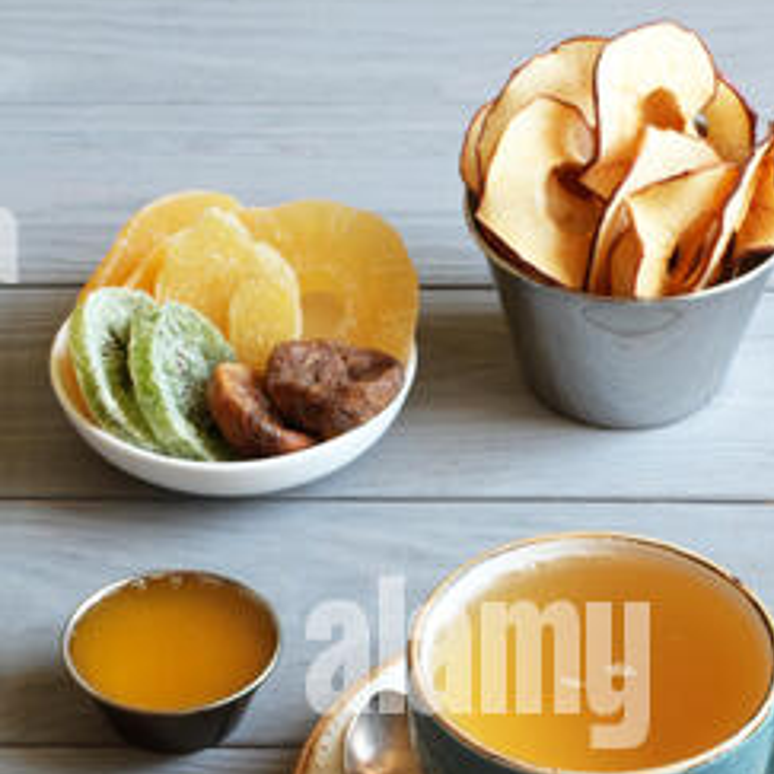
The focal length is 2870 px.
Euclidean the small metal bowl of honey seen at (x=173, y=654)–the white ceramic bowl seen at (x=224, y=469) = 0.09 m
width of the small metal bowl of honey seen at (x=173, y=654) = 0.06 m
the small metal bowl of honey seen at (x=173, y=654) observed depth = 0.82 m
